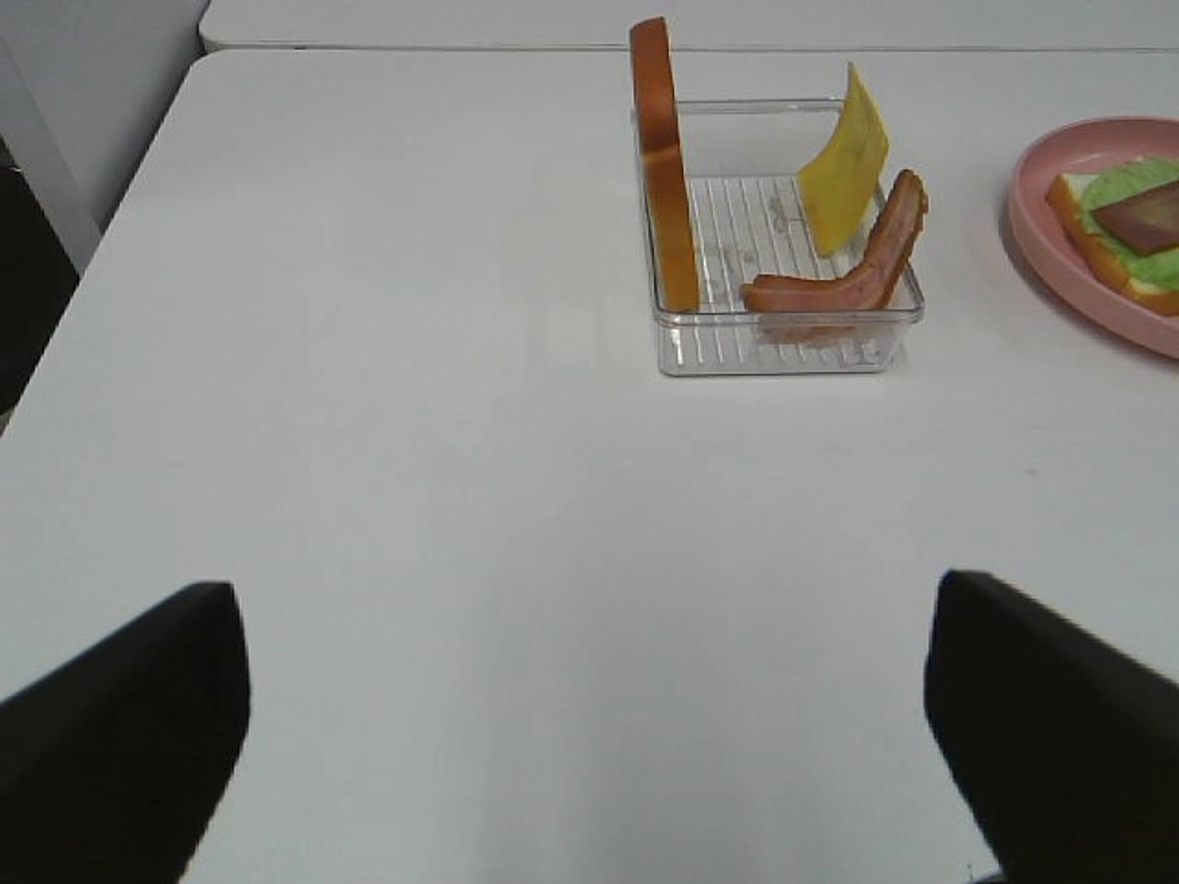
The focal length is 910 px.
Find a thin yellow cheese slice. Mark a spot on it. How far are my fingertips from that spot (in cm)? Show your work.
Where the fingertips would meet: at (585, 640), depth ≈ 12.1 cm
Thin yellow cheese slice: at (837, 183), depth ≈ 54.8 cm
Ahead = object depth - fingertip depth = 54.8 - 12.1 = 42.7 cm
Right of the fingertips ≈ 15.1 cm
Down from the fingertips ≈ -16.3 cm
Total distance = sqrt(ahead^2 + right^2 + down^2) = sqrt(42.7^2 + 15.1^2 + (-16.3)^2) = 48.1 cm
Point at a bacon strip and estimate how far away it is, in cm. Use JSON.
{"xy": [866, 290], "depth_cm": 49.2}
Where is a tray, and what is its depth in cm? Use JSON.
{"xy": [747, 148], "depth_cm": 58.2}
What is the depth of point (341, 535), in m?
0.415
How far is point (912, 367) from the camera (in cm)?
48.9
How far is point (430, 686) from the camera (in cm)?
36.8
